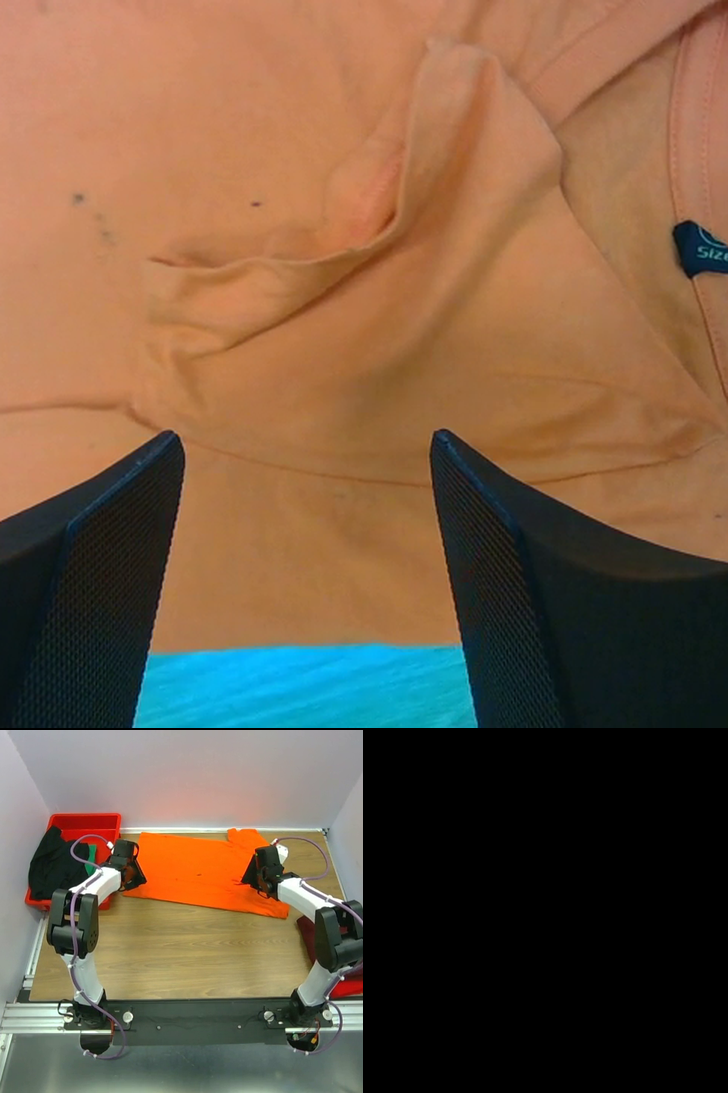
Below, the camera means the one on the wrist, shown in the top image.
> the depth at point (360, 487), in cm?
around 22.0 cm
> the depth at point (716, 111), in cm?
around 19.5 cm
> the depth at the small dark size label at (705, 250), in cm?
around 19.1 cm
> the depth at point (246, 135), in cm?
around 21.9 cm
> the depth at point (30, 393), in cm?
around 24.3 cm
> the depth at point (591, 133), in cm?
around 20.1 cm
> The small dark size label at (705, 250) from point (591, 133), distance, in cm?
around 5.3 cm
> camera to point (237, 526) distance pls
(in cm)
around 22.9 cm
